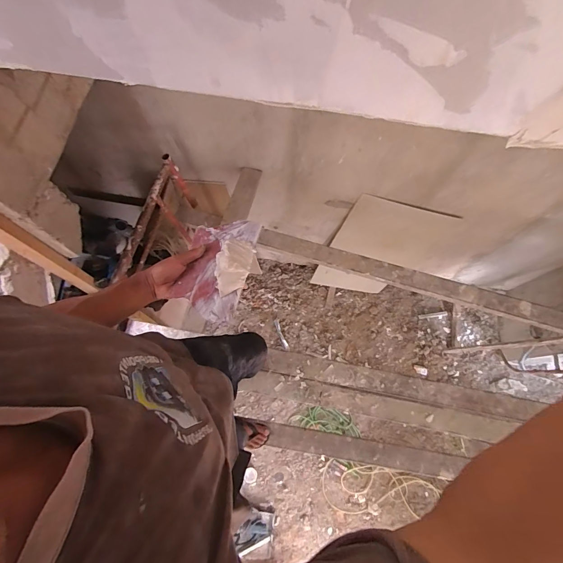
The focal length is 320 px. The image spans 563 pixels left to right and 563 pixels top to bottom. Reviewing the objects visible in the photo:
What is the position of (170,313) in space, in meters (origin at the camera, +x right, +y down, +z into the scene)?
(-0.828, 0.241, 2.420)

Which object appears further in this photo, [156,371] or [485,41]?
[156,371]

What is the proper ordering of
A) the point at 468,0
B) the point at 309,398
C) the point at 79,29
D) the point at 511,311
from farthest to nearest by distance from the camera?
the point at 511,311 → the point at 309,398 → the point at 79,29 → the point at 468,0

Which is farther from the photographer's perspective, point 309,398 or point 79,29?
point 309,398

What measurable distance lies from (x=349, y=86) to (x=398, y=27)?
0.061 metres

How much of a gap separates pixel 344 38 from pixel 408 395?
4.799 ft

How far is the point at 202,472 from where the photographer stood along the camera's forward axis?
26.9cm

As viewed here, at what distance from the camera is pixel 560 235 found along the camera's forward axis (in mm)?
2031

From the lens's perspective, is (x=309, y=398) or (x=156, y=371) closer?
(x=156, y=371)

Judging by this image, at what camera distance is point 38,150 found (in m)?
0.788

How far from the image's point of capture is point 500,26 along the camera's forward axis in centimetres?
23.4

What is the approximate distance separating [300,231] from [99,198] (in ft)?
5.062

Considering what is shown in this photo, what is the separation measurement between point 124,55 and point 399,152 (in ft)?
4.820

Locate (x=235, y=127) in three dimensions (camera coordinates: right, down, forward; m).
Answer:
(-0.217, -0.721, 1.519)

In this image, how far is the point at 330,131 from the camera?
57.74 inches

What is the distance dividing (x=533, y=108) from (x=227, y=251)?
48.2 cm

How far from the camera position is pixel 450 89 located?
28.6cm

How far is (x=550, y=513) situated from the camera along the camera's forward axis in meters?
0.208

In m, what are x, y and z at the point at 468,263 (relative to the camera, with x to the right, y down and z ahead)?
(1.488, -0.145, 2.571)

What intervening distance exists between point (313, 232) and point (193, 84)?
7.186 ft

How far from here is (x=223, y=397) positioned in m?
0.561

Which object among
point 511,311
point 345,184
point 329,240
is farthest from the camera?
point 329,240

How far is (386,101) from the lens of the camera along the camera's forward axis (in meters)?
0.306
